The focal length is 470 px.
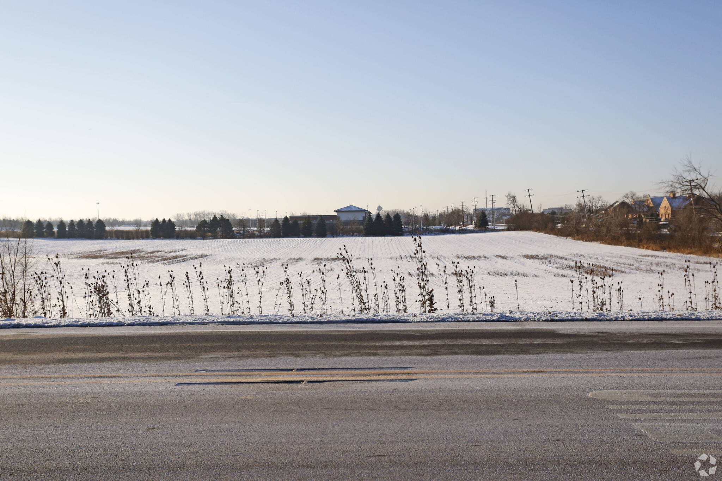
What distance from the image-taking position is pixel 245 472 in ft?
13.4

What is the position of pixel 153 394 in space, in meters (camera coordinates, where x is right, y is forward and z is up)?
(-2.65, 5.97, -1.97)

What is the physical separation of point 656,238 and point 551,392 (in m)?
58.1

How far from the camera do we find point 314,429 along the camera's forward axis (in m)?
4.91

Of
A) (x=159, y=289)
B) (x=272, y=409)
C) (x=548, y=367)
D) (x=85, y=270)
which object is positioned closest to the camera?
(x=272, y=409)

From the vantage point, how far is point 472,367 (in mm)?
7051

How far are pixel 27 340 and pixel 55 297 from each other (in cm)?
1485

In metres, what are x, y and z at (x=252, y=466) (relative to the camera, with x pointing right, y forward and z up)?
(-0.97, 4.18, -2.02)

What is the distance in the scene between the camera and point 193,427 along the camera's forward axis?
16.3ft

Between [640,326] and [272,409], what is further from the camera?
[640,326]

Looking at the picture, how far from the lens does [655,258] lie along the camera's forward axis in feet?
136

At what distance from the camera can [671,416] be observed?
5.15 m

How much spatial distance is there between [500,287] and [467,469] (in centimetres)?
2211

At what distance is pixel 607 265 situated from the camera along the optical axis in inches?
1439

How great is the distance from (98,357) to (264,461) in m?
4.98

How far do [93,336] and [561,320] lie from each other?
33.9 feet

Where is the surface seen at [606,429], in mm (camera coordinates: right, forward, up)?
(2558, 4863, -1965)

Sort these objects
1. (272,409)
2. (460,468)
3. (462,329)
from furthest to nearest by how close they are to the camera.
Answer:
1. (462,329)
2. (272,409)
3. (460,468)

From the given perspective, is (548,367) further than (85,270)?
No

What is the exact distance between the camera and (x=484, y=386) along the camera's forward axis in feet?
20.2

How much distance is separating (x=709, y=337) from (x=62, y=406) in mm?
10825

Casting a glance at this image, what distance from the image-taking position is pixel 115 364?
7.35m

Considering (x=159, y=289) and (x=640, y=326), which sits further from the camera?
(x=159, y=289)
